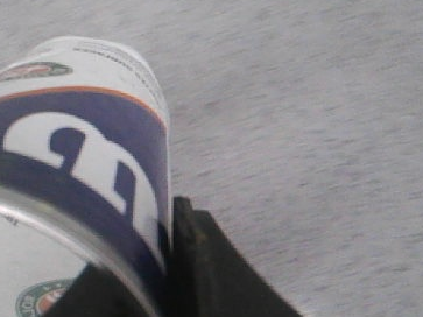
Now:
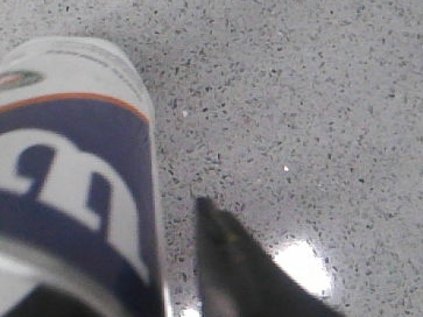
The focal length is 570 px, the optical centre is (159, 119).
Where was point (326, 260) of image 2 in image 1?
out of view
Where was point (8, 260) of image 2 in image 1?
moved
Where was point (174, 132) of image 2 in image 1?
hidden
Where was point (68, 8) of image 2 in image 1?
hidden
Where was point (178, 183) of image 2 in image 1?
hidden
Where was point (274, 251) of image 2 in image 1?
out of view
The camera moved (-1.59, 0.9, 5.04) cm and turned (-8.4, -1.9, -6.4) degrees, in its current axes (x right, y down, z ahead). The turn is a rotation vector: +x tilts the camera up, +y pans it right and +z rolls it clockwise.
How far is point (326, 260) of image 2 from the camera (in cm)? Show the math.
Match in image 1: out of view, so can't triangulate
Depth by eye ≈ 27.6 cm
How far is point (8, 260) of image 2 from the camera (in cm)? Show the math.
Match in image 1: it moved, so can't triangulate
Depth by eye ≈ 9.1 cm
